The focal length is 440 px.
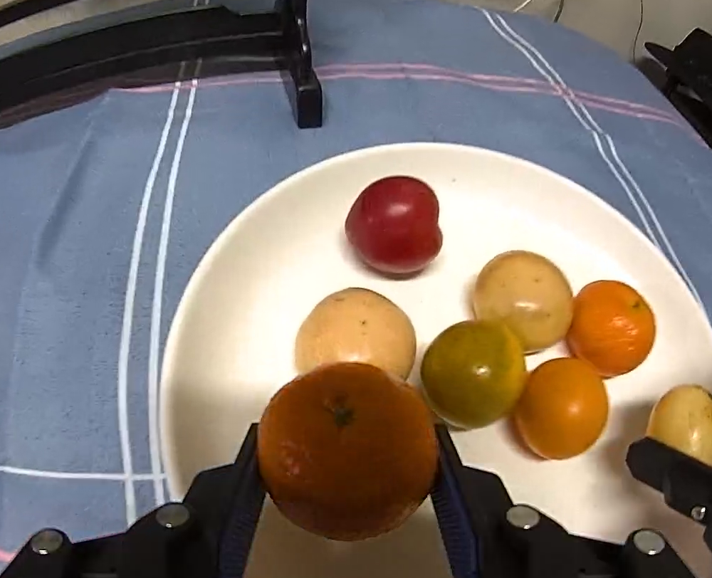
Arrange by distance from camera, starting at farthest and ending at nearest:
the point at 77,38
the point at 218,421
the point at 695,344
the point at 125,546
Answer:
the point at 77,38 > the point at 695,344 > the point at 218,421 > the point at 125,546

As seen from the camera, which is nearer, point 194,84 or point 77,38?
point 77,38

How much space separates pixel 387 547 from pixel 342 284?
10.8cm

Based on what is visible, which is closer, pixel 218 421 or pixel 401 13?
pixel 218 421

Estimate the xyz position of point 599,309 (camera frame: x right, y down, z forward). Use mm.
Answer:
(104, 7, 167)

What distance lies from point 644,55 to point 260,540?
4.616 ft

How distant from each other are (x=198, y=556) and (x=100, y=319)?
5.53 inches

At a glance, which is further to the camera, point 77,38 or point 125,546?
point 77,38

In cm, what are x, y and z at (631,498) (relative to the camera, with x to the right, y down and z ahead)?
(12.4, 9.0, 14.9)

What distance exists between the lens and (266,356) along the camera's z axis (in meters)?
0.16

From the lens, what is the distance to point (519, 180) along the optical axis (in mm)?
219

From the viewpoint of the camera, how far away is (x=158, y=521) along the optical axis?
70mm

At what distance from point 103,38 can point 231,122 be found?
0.12m

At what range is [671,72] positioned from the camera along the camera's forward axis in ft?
2.60

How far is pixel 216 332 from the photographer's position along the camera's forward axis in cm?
15.3

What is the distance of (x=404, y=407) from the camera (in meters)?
0.10

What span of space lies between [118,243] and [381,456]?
0.17 m

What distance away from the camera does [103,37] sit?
0.24m

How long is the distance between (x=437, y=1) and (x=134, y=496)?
0.52 meters

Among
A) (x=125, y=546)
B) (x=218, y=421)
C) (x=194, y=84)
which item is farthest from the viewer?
(x=194, y=84)

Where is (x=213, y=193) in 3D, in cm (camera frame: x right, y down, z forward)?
(-7.7, -5.3, 22.6)

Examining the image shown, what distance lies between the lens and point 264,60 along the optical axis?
0.32m

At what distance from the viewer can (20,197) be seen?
0.20 meters
